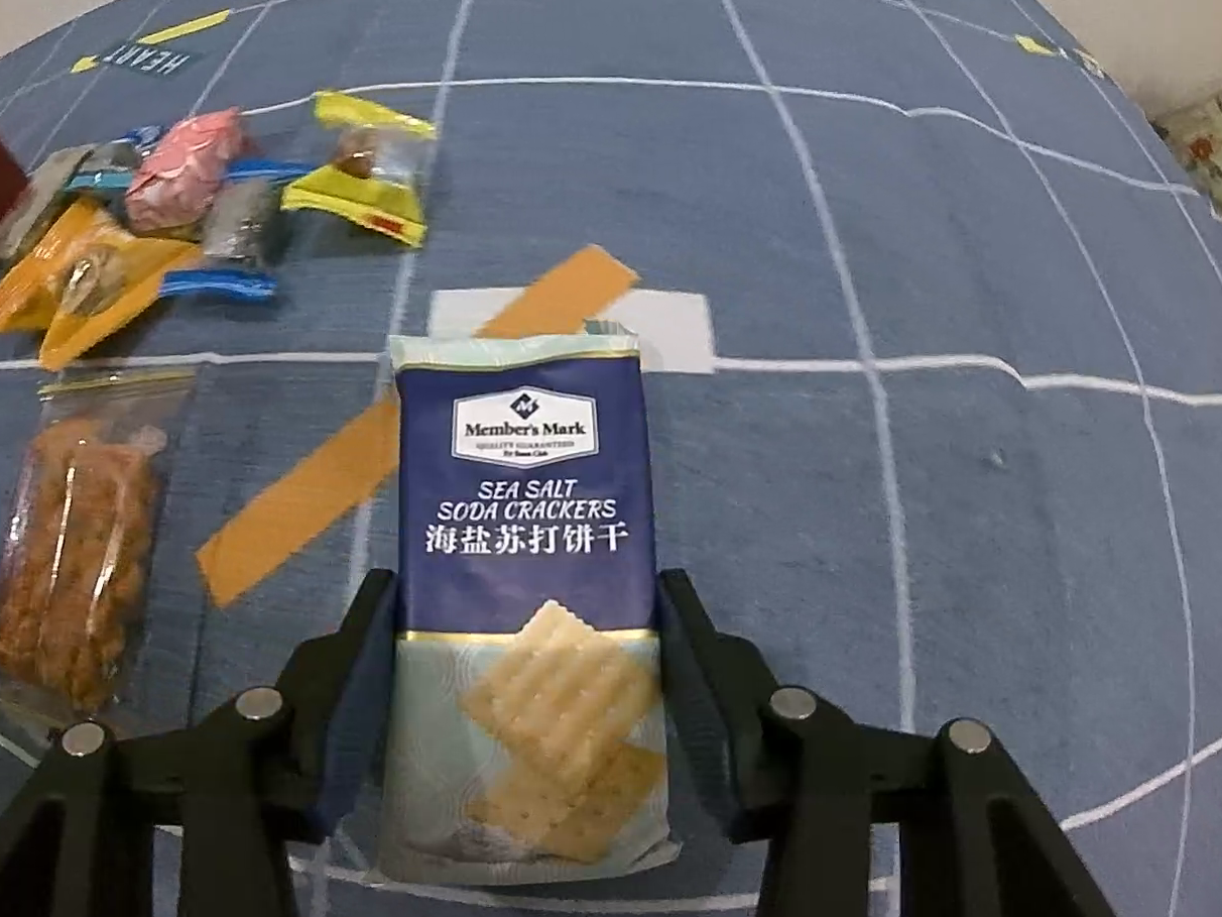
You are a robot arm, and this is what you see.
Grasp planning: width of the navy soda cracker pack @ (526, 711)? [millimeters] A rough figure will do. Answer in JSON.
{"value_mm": 46}
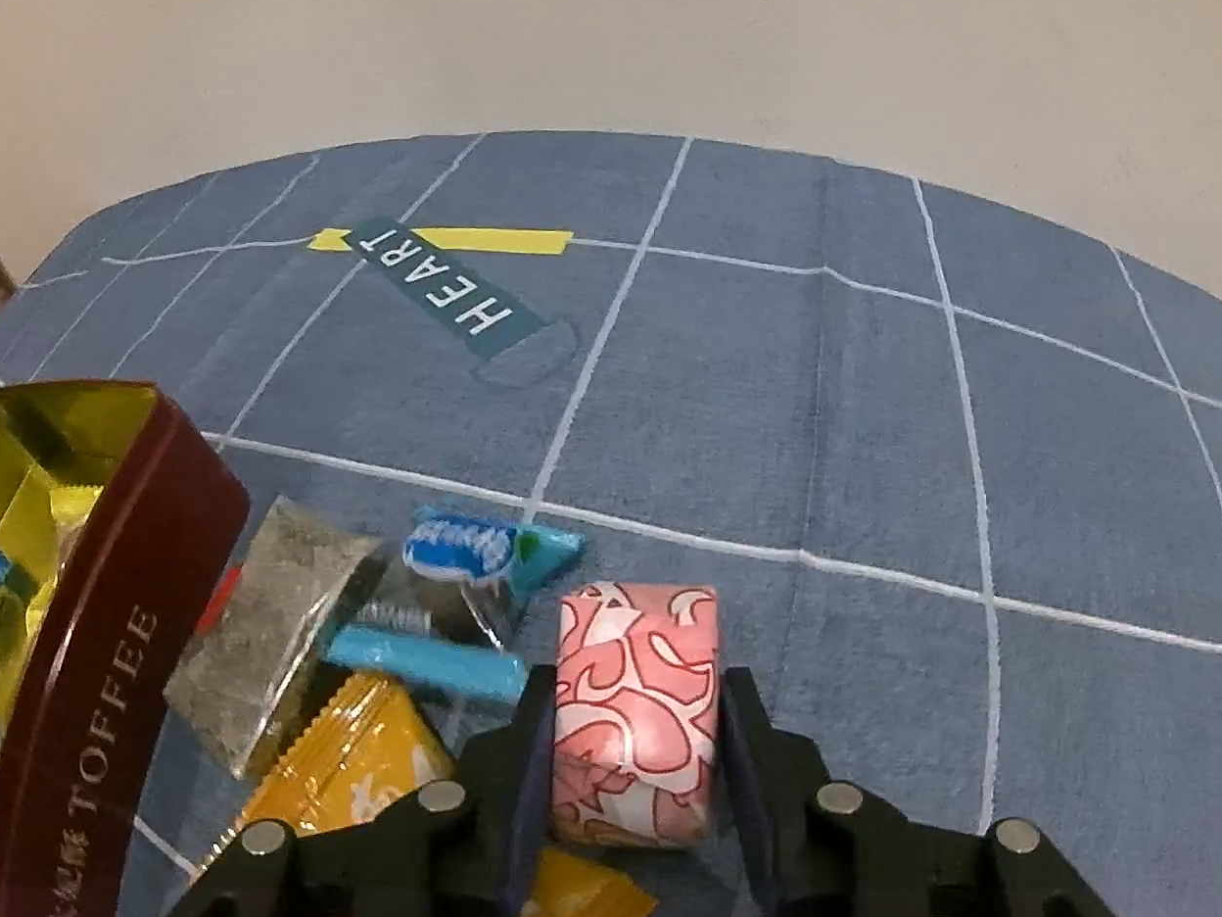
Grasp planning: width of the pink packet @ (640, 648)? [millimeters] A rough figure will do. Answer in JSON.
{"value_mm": 28}
